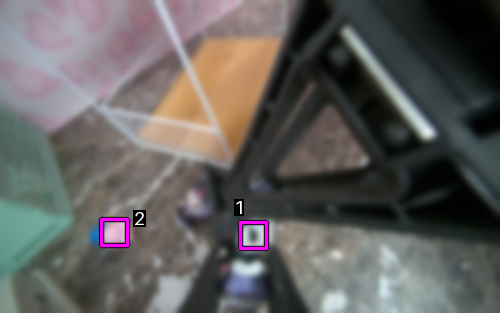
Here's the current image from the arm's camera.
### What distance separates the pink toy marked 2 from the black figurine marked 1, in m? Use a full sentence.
The real-world distance between the pink toy marked 2 and the black figurine marked 1 is approximately 0.223 m.

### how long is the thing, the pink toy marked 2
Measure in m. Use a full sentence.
A ruler laid along the pink toy marked 2 would read about 0.051 m.

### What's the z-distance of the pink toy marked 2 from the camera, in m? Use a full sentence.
The depth of the pink toy marked 2 is 0.215 m.

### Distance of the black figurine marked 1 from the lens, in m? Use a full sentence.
Measured from the camera, the black figurine marked 1 is 0.074 m away.

